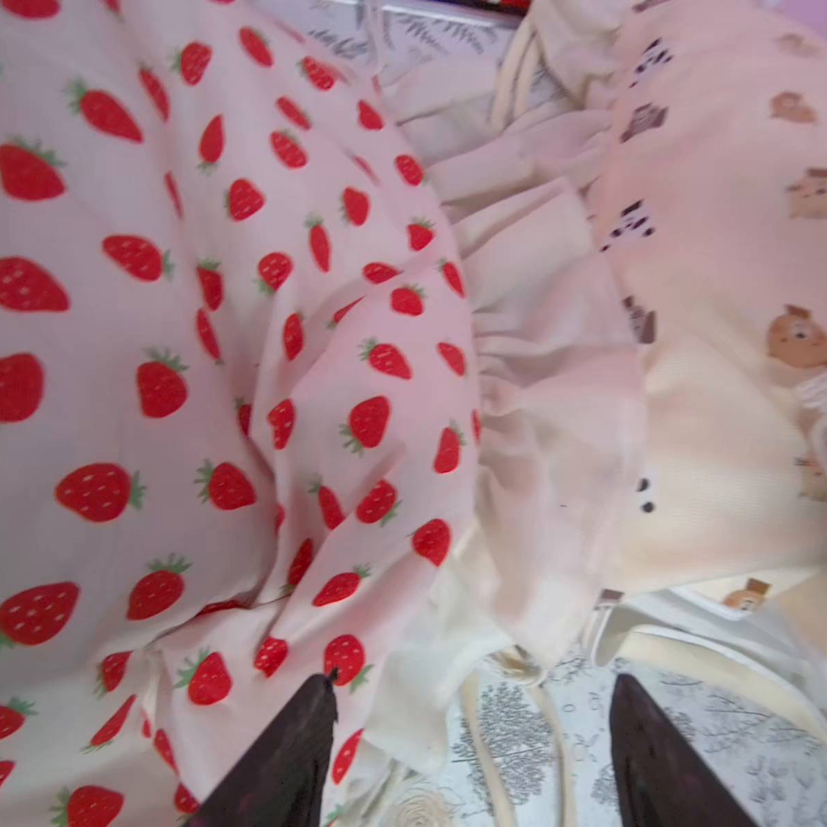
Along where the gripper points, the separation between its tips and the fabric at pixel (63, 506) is 4.2 cm.
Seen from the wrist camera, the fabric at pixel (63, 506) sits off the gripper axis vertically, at 1.2 cm up.
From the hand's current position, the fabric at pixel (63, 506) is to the left.
